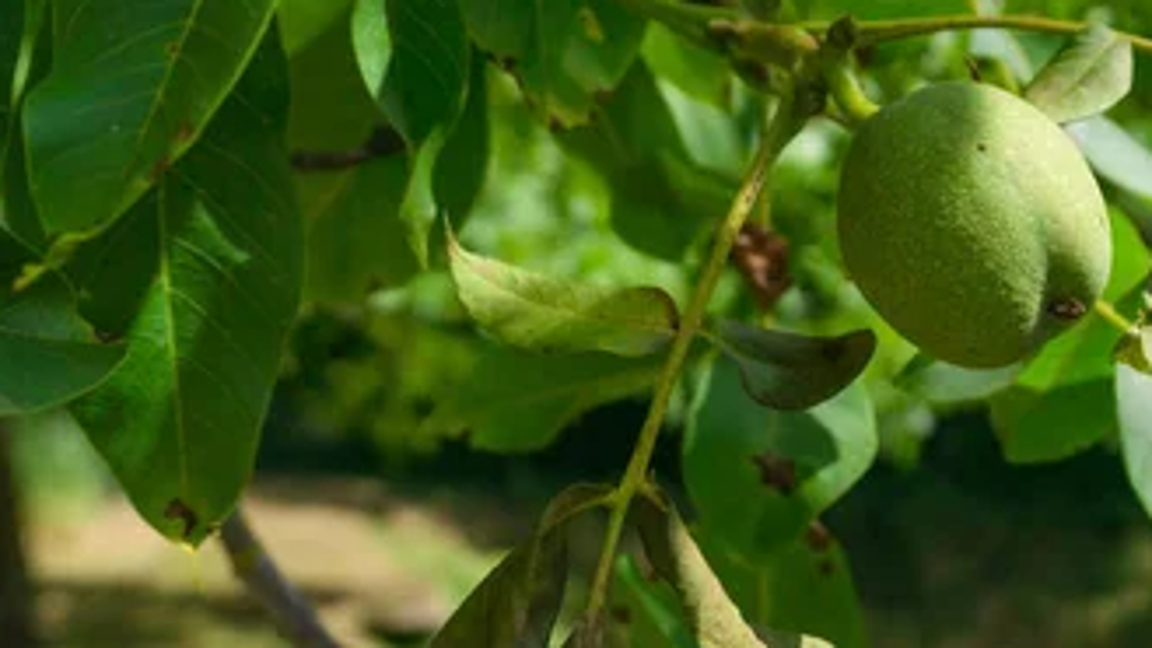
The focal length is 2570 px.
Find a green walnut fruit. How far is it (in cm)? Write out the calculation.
Location: (971, 225)
Opposite edges: (887, 106), (1052, 334)
Span in pixels = √((1052 − 887)² + (334 − 106)²) = 281 px
Actual span ≈ 4.9 cm
Depth = focal length × actual span ÷ span in pixels = 2570 × 4.9 ÷ 281 = 44.8 cm
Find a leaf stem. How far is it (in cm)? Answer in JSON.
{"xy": [1143, 43], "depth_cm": 47.3}
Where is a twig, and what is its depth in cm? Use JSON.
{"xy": [288, 604], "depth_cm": 66.4}
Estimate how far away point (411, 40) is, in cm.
51.4
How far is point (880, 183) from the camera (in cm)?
44.8
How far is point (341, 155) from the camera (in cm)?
61.8
